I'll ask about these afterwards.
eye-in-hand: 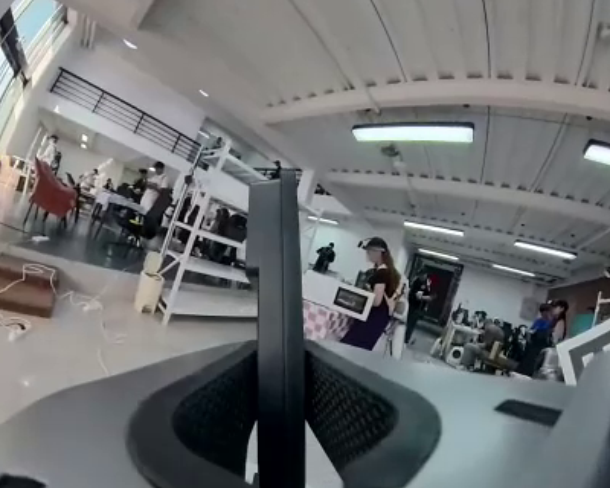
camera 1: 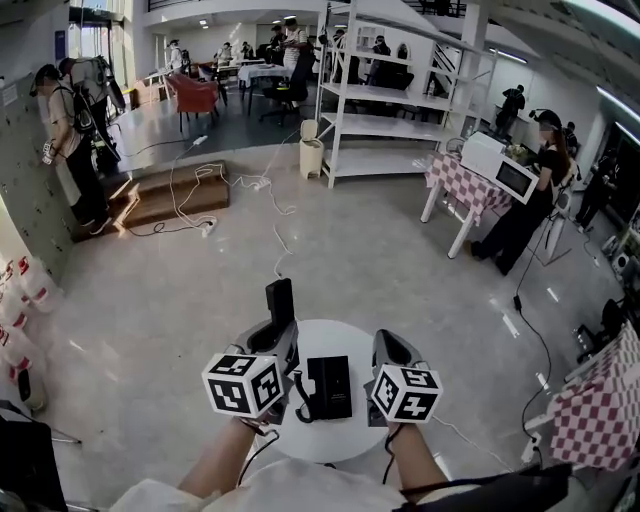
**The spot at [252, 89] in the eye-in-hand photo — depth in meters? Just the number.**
2.47

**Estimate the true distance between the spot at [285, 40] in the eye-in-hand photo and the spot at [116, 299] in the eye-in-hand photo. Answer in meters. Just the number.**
3.03

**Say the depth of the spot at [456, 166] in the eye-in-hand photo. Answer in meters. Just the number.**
2.77

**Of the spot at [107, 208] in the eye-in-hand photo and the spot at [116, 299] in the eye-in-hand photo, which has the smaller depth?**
spot at [116, 299] in the eye-in-hand photo

